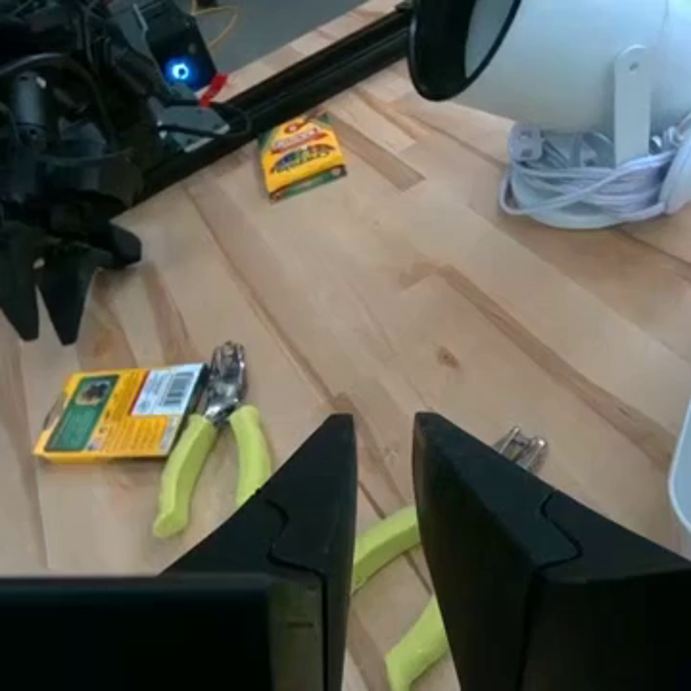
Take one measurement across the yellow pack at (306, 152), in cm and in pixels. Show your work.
Physical size ≈ 7.2 cm
Edges: (262, 167), (337, 142)
Size in the image = √((337 − 262)² + (167 − 142)²) = 79 px
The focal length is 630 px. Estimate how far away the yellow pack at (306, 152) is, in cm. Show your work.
Depth = focal length × physical size / size in the image = 630 × 7.2 / 79 = 57.4 cm
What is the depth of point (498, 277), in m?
0.41
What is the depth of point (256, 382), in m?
0.41
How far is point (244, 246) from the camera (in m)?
0.52
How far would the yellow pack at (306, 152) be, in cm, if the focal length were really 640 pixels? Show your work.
Depth = focal length × physical size / size in the image = 640 × 7.2 / 79 = 58.3 cm
